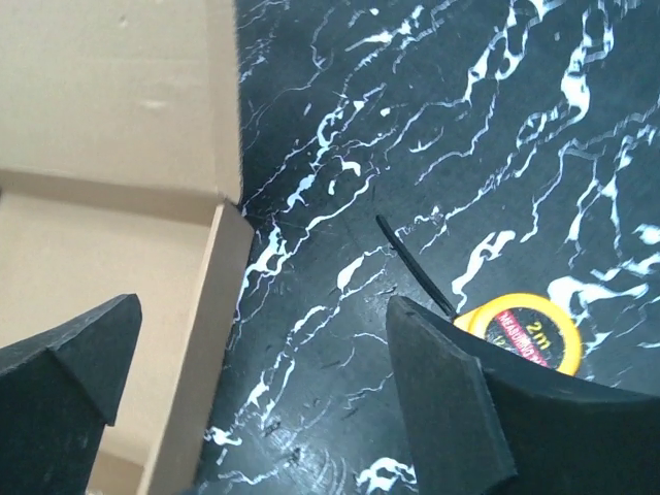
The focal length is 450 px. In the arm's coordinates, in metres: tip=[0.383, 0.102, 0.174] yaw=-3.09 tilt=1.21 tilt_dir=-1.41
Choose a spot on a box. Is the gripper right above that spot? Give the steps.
Box: at (65, 97)
Where the gripper would land: (338, 351)
Error right in the image ≈ -0.150 m
Error up in the image ≈ 0.155 m
Image right, in the arm's axes = (cos(yaw), sin(yaw)) = (cos(-3.09), sin(-3.09)) = (-0.999, -0.052)
Image up, in the arm's axes = (-sin(yaw), cos(yaw)) = (0.052, -0.999)
Move = error right · image right + error up · image up = -0.150 · (-0.999, -0.052) + 0.155 · (0.052, -0.999) = (0.158, -0.147) m
Goal = tip + move = (0.383, 0.102) + (0.158, -0.147) = (0.541, -0.045) m
Length of the move = √(0.158² + (-0.147)²) = 0.216 m
Lined up (within 0.02 m)? 0.216 ≥ 0.02, so no
